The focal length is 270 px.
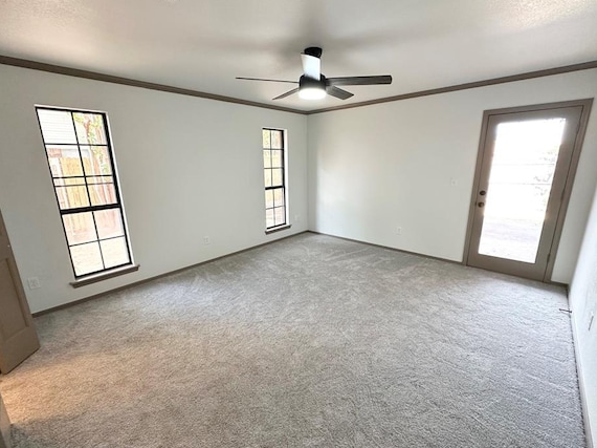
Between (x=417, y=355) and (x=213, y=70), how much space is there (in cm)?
340

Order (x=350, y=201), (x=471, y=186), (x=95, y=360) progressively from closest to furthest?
(x=95, y=360), (x=471, y=186), (x=350, y=201)

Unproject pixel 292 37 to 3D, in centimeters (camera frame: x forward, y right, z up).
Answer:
(215, -5, 149)

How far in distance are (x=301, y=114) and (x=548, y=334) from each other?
4796 millimetres

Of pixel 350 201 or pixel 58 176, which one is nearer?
pixel 58 176

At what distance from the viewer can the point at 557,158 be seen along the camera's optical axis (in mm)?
3161

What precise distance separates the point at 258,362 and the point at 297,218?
3824mm

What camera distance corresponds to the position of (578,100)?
2957mm

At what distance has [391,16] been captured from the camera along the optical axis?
1.88 m

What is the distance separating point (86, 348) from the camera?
2.27m

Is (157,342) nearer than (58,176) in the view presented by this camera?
Yes

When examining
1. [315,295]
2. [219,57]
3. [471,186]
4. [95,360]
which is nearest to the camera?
[95,360]

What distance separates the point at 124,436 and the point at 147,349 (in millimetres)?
797

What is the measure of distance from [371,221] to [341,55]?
2978 millimetres

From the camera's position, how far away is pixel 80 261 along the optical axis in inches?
121

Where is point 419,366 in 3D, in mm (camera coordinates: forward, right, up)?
(2071, 935, -1106)

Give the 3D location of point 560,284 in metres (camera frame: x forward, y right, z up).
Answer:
(3.31, 3.19, -0.74)

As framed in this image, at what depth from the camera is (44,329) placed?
2516 millimetres

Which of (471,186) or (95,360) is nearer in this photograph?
(95,360)

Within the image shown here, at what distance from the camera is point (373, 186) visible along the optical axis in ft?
15.6

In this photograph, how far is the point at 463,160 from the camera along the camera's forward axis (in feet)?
12.4

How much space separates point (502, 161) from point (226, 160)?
383 cm

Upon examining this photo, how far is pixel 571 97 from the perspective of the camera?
9.82 feet
